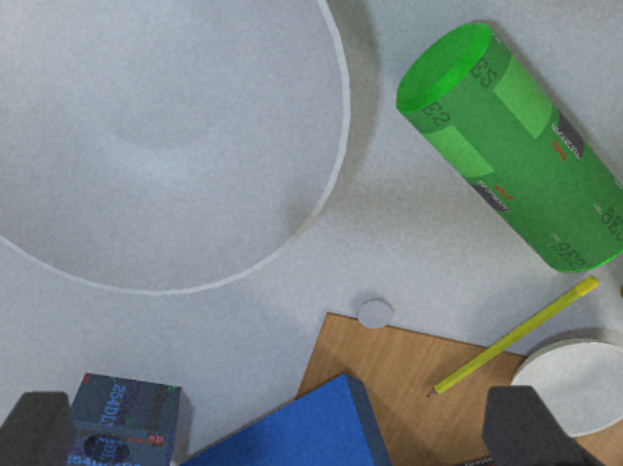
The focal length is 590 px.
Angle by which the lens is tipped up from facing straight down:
31°
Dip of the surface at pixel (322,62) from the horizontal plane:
63°
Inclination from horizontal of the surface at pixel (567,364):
0°
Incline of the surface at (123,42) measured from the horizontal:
0°
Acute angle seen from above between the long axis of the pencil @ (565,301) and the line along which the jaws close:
49°
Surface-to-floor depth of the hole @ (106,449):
17mm
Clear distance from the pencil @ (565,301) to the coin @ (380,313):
63mm
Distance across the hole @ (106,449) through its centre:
31mm
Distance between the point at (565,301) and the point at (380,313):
112mm
